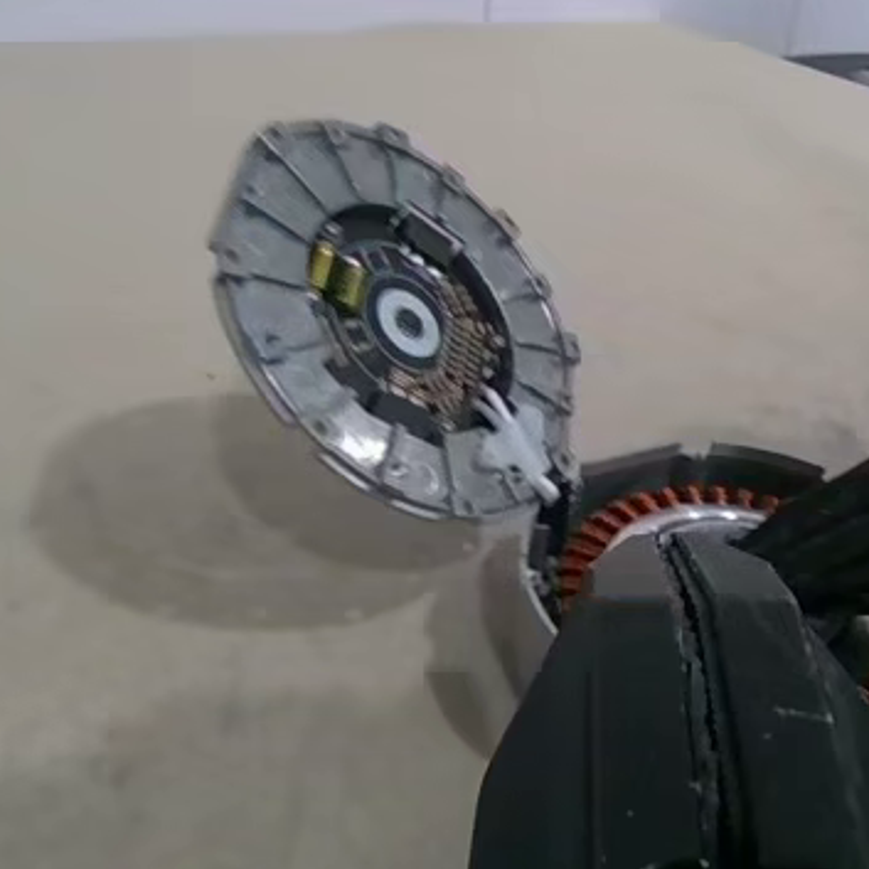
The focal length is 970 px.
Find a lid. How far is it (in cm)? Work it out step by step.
Location: (387, 313)
Opposite edges: (242, 165), (559, 481)
Size in the image = √((559 − 242)² + (481 − 165)²) = 448 px
Actual size ≈ 8.9 cm
Distance from the camera = focal length × actual size / size in the image = 970 × 8.9 / 448 = 19.3 cm
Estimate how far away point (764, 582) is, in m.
0.083
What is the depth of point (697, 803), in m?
0.062
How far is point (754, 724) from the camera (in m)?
0.066
